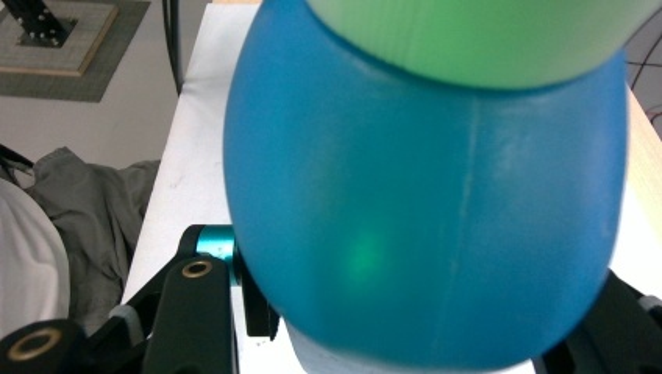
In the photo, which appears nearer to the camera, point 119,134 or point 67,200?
point 67,200

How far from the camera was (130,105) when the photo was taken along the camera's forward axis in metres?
1.394

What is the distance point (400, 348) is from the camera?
0.060 metres

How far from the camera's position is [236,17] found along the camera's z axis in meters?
0.478

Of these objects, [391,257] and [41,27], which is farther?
[41,27]

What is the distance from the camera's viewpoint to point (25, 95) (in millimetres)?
1407

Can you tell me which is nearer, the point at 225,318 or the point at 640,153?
the point at 225,318

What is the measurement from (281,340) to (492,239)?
0.263 m

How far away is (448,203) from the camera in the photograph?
0.050 m

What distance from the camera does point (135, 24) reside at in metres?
1.639

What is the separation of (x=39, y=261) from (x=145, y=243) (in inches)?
4.22

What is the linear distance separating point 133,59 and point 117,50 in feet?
0.349

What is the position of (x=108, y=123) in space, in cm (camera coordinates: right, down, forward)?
(-88.6, -25.1, 134.5)

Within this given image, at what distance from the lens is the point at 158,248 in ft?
1.023

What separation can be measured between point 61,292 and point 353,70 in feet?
1.288

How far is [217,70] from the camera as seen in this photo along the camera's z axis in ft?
1.393

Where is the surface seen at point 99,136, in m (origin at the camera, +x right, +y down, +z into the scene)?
(-0.902, -0.196, 1.314)
